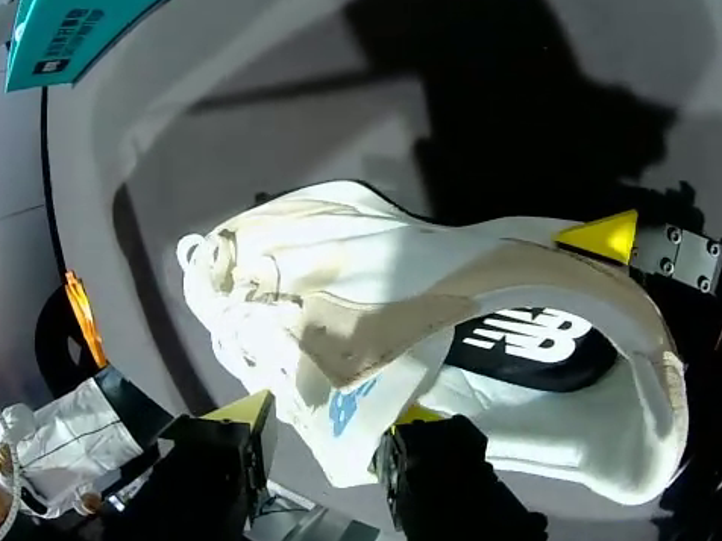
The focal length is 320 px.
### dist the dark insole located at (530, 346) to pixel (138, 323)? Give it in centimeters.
The estimated distance from pixel (138, 323) to the dark insole located at (530, 346) is 48.9 cm.

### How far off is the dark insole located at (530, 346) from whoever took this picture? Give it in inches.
From the viewpoint of this photo, the dark insole located at (530, 346) is 5.2 in away.

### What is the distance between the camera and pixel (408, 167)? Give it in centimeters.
Pixel (408, 167) lies at roughly 16.9 cm from the camera.

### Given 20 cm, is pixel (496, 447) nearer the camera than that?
Yes

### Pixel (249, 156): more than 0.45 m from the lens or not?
No

